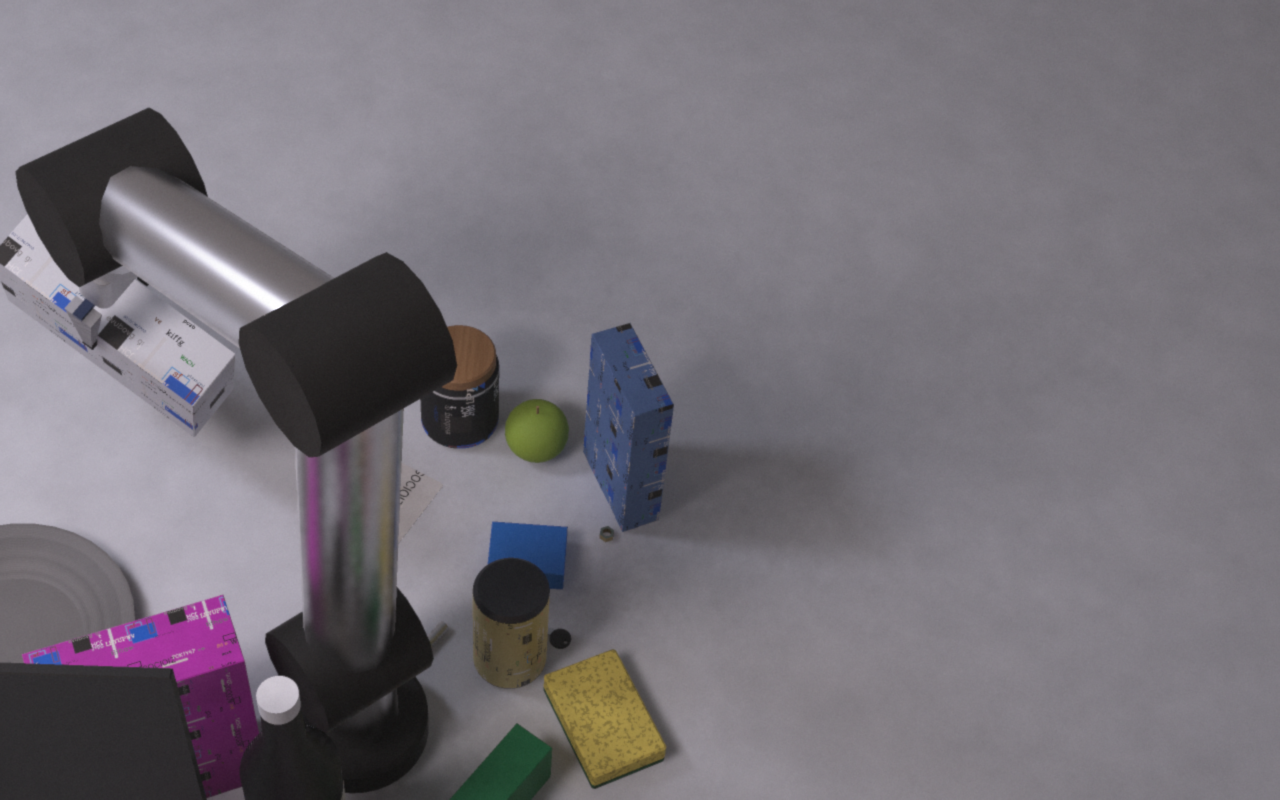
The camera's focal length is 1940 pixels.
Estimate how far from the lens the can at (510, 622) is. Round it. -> 1.6 m
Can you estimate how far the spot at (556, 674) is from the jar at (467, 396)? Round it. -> 0.3 m
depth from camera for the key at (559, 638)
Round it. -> 1.8 m
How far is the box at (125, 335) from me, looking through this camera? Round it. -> 1.6 m
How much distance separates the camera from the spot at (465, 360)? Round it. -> 1.8 m
